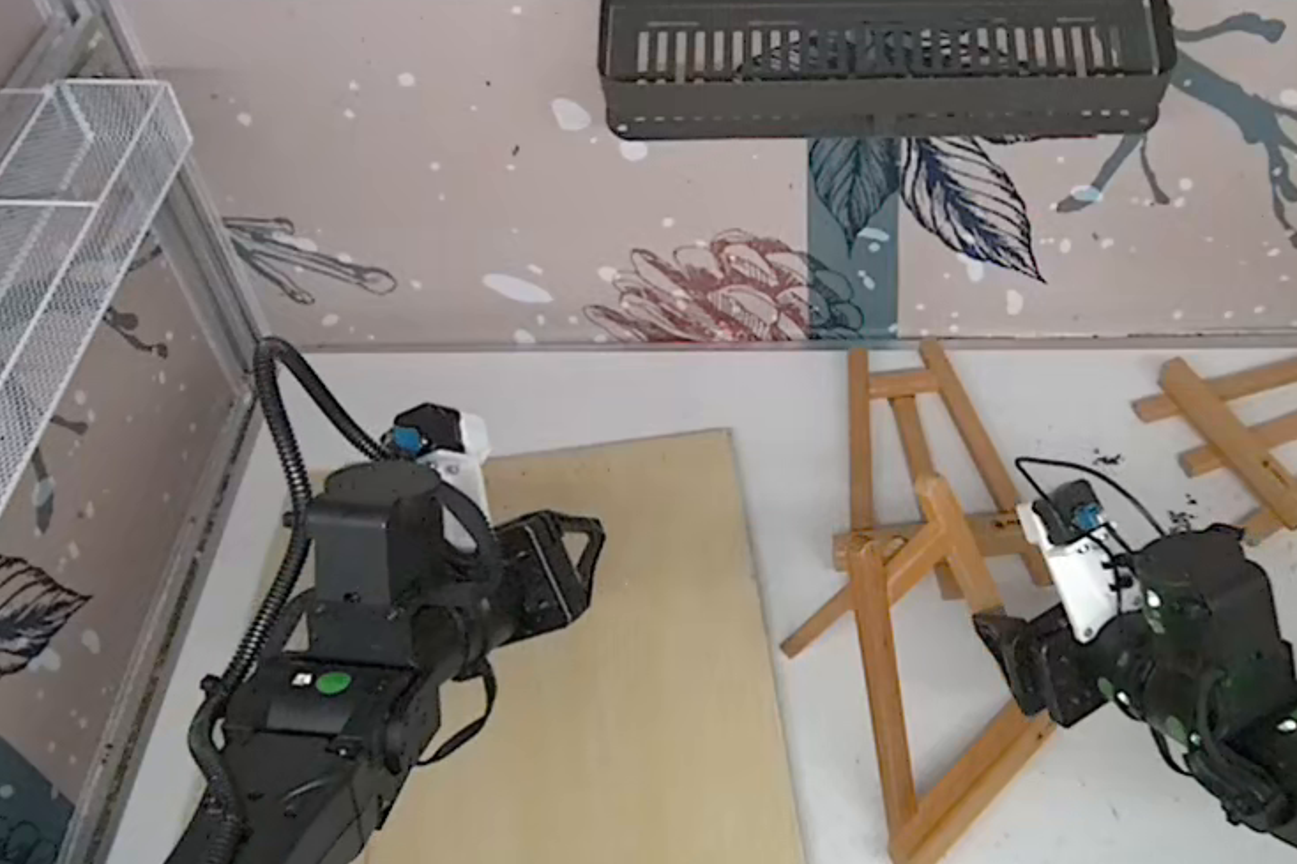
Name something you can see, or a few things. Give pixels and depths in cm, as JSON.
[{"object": "black hanging basket", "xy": [762, 45], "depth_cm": 107.7}]
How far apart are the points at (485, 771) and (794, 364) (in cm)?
49.4
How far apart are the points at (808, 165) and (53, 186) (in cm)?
58.4
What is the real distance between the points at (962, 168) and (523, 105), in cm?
38.3
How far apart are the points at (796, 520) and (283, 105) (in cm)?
55.3
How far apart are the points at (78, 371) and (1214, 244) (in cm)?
93.9
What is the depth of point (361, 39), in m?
1.037
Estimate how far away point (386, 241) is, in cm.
118.8
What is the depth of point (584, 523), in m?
0.807
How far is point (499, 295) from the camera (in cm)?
123.2
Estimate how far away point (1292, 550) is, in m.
1.077
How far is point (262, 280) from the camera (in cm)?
121.3
